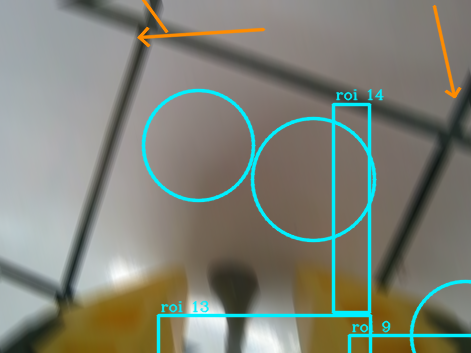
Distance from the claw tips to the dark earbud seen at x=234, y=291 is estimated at 6 millimeters.
